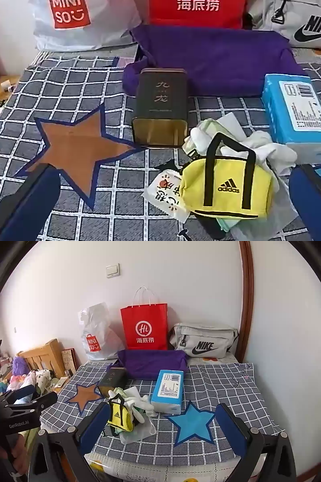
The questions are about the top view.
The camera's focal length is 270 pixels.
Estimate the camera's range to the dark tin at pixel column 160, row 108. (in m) Looks like 0.385 m.
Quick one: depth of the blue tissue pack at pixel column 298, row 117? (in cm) 38.2 cm or so.
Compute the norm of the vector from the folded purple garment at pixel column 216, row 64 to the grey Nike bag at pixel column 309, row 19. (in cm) I get 27.9 cm.
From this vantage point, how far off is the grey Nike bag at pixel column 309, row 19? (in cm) 61.2 cm or so.
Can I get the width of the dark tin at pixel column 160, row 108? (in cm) Looks like 7.7 cm.
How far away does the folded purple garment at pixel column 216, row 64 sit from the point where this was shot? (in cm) Somewhere near 57.5 cm.
